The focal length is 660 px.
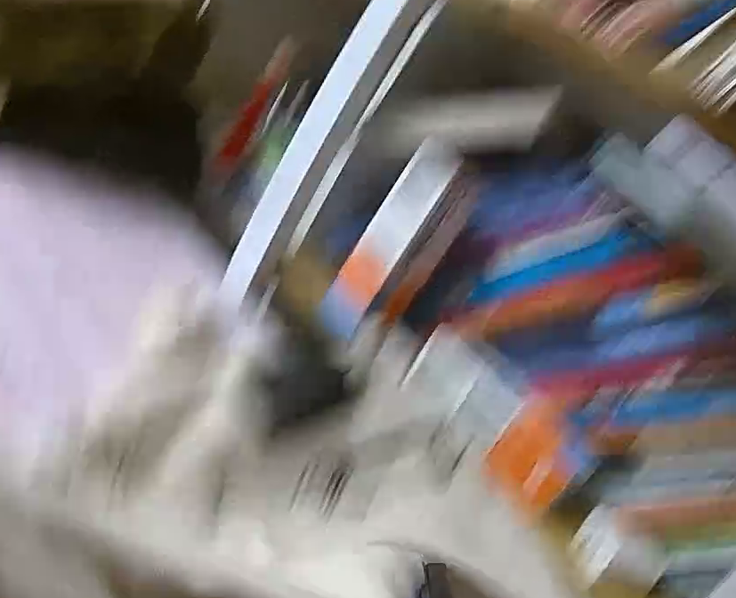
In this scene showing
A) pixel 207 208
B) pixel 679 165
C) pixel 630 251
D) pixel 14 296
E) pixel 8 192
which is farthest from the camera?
pixel 207 208

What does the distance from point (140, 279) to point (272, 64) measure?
0.266m

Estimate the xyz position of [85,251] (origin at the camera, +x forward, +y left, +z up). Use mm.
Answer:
(487, 218, 44)

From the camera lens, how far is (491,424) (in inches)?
16.74

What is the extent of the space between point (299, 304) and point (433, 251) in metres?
0.110

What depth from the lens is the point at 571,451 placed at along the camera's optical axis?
1.347ft

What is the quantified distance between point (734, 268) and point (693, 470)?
13.7 cm

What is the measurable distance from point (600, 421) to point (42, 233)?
1.435ft

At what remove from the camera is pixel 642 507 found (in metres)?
0.399

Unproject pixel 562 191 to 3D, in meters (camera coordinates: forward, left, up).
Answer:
(0.477, -0.142, 0.083)

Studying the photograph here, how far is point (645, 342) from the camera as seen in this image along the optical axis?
41.5cm

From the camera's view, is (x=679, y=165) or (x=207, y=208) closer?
(x=679, y=165)

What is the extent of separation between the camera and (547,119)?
0.467 meters

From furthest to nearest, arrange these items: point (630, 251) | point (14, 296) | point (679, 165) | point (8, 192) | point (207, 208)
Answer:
1. point (207, 208)
2. point (8, 192)
3. point (630, 251)
4. point (14, 296)
5. point (679, 165)

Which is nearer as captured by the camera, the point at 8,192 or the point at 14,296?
the point at 14,296

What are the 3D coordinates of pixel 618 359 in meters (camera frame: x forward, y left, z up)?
(0.425, -0.168, -0.037)

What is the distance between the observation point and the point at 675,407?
0.394 meters

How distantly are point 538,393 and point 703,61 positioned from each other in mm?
256

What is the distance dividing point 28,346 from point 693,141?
0.380 meters

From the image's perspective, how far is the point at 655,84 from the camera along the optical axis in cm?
37.2

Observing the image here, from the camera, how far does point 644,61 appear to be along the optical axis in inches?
14.49

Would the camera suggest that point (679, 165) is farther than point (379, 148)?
No

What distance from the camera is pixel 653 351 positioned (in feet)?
1.343
